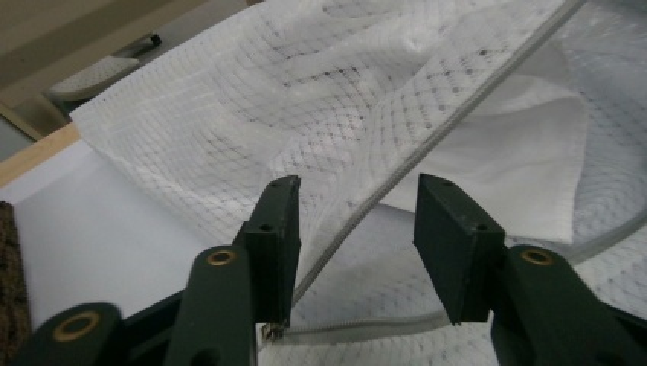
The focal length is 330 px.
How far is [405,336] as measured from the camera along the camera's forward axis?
13.8 cm

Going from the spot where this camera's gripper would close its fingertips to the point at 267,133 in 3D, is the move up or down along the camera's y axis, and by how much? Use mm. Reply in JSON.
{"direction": "up", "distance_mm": 39}

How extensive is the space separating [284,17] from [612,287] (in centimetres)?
21.0

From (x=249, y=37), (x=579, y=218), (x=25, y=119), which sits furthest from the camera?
(x=25, y=119)

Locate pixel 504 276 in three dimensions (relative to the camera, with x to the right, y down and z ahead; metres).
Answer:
(0.037, 0.019, 0.067)

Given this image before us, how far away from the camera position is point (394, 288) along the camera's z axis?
15.1cm

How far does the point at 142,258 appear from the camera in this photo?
0.640 ft

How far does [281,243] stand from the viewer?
0.248ft

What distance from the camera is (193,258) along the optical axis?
185 mm

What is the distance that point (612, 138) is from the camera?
16.7 centimetres

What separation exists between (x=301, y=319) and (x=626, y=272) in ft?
0.449

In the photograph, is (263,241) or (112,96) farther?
(112,96)

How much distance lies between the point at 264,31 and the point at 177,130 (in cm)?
8.8

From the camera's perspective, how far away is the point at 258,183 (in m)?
0.203

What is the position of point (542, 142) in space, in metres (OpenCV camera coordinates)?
(0.112, -0.021, 0.168)

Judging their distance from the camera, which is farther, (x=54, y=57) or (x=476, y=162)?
(x=54, y=57)

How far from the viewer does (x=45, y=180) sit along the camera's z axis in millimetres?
267

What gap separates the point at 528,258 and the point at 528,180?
0.373ft

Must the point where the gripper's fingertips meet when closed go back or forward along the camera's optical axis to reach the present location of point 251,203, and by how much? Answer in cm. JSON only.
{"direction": "forward", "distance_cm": 8.1}

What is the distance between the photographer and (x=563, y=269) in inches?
2.54

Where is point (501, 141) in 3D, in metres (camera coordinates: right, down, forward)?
(0.095, -0.023, 0.177)

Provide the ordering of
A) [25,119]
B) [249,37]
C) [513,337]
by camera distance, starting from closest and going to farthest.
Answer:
[513,337]
[249,37]
[25,119]

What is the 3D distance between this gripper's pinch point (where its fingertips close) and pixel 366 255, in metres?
0.059

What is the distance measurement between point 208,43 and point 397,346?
0.215m

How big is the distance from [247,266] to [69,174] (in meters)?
0.273

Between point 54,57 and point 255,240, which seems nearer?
point 255,240

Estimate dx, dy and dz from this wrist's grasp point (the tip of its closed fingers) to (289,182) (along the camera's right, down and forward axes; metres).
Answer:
(-0.020, -0.008, -0.012)
